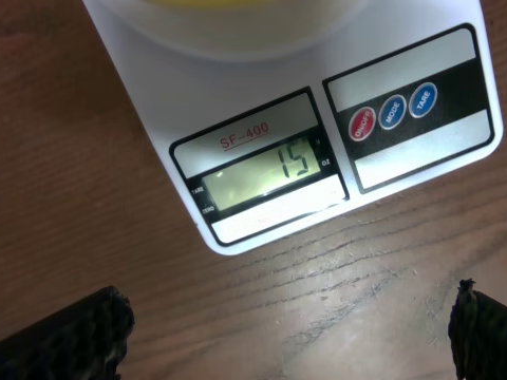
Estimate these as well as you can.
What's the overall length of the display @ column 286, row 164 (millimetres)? 51 mm.
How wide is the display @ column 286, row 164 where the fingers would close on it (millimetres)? 18 mm.
